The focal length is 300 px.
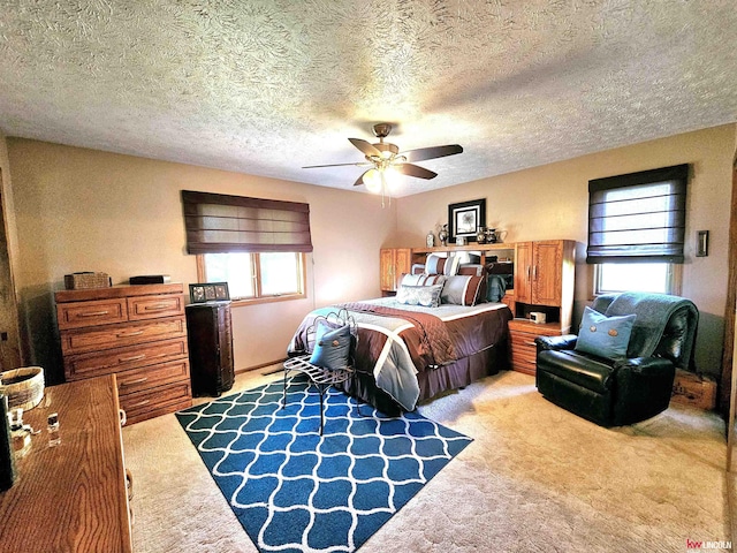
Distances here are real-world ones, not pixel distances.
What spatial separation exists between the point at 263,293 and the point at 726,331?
4806mm

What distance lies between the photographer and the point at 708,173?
2809 millimetres

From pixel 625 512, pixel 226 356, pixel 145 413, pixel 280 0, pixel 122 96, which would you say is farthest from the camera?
pixel 226 356

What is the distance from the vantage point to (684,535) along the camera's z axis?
1532mm

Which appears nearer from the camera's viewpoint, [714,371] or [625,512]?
[625,512]

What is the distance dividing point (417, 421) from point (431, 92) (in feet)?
8.44

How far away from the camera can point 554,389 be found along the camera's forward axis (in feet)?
9.14

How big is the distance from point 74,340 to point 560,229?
16.7 feet

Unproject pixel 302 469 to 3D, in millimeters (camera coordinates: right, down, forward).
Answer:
(-453, 1319, 2076)

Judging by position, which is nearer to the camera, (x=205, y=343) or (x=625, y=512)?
(x=625, y=512)

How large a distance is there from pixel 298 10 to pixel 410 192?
4078mm

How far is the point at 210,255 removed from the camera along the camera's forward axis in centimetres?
372

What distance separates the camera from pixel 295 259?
176 inches

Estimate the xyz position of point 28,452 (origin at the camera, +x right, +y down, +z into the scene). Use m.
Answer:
(-1.09, 0.57, 0.98)

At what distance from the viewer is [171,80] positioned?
1850 millimetres

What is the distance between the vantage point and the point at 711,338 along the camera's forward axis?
285 centimetres

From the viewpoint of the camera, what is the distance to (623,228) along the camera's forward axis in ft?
10.8

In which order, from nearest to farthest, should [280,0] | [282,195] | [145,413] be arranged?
[280,0], [145,413], [282,195]

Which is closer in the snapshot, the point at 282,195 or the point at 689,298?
the point at 689,298

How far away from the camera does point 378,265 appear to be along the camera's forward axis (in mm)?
5441

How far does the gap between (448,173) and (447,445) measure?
3.28m

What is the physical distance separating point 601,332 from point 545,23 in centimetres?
245

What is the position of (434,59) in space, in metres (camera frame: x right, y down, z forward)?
(0.37, -1.23, 1.71)
